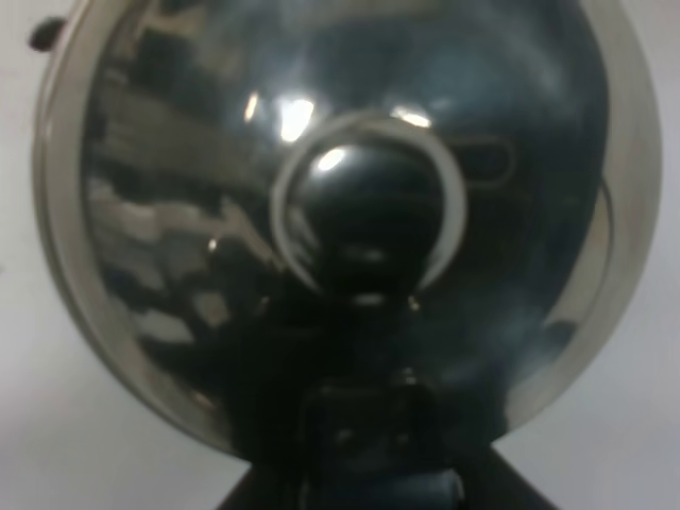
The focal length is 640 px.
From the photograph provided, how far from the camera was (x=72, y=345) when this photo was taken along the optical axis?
0.667 feet

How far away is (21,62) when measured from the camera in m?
0.17

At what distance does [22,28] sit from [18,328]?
8.4cm

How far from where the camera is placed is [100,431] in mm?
221

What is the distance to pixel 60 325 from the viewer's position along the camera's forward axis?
0.20 m

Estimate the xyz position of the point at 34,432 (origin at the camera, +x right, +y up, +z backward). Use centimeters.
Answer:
(-9.6, -5.5, -20.4)

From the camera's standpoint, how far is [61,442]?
21.2cm

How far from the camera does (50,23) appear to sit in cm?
16.7

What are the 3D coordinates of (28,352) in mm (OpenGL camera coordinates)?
(-93, -28, -194)

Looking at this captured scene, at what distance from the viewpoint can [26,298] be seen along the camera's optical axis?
0.19 meters

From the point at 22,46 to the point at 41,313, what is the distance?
7.6cm

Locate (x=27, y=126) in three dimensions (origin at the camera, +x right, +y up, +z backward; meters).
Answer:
(-0.082, 0.035, -0.171)

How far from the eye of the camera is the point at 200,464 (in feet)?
0.83

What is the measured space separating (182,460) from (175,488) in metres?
0.01

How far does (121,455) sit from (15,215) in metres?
0.10

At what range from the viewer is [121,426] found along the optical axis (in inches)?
8.93
